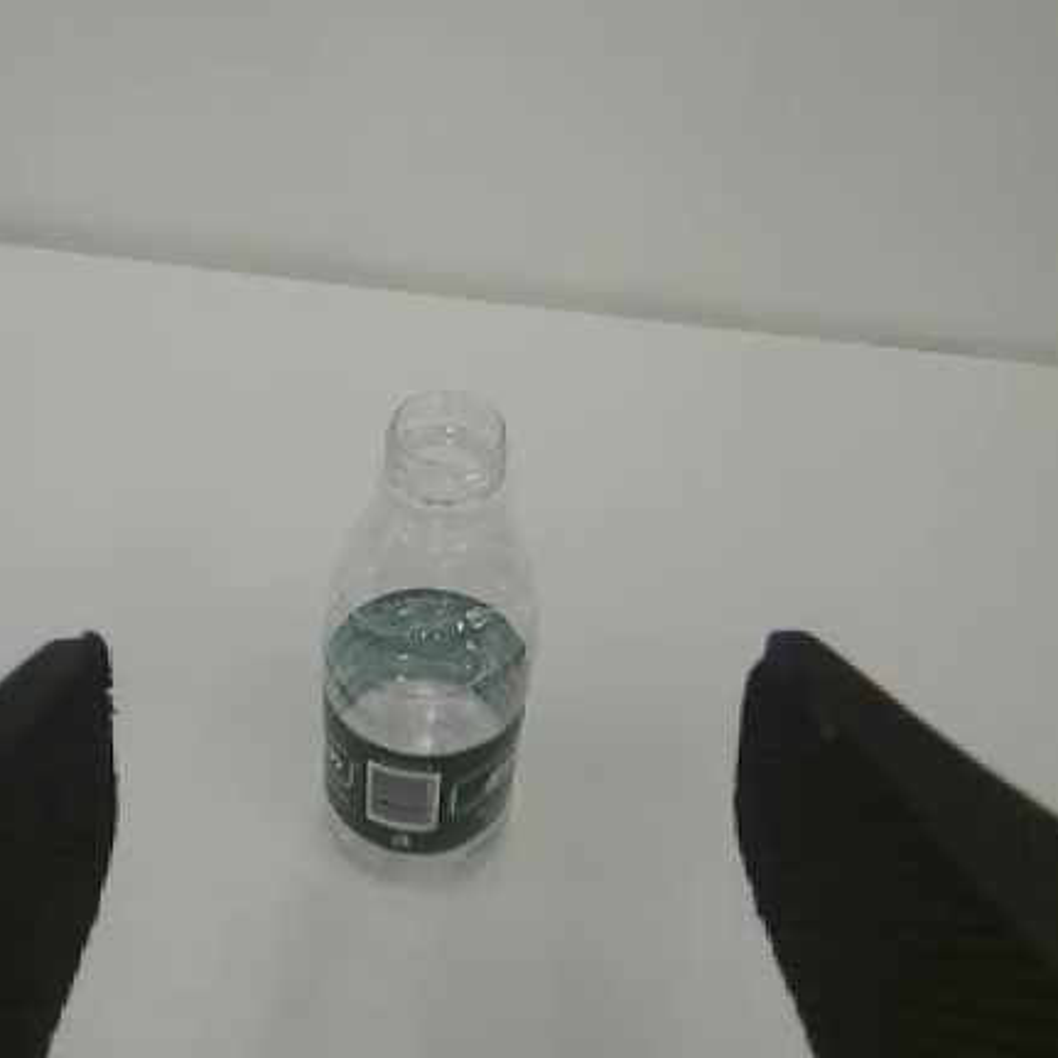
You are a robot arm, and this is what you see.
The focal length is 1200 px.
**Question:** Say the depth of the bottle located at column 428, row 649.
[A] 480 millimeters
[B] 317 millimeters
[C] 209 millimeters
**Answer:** B

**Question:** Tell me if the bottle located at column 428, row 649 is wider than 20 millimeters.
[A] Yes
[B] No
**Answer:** A

